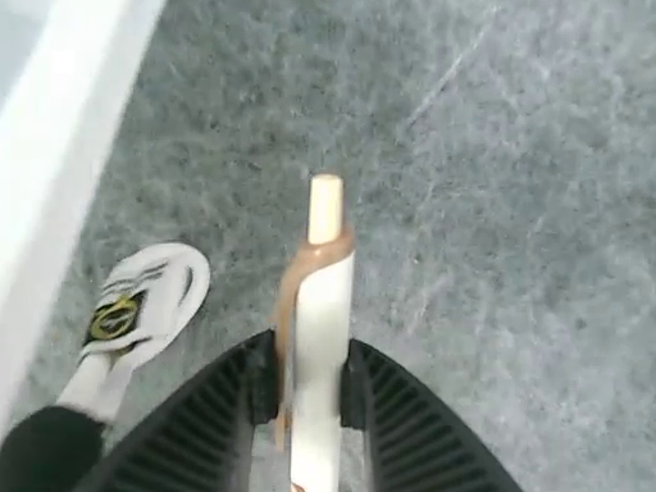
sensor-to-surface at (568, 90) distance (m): 0.190
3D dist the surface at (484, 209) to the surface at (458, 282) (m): 0.026
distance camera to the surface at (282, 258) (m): 0.197
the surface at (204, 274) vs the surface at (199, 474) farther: surface at (204, 274)
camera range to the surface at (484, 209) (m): 0.192
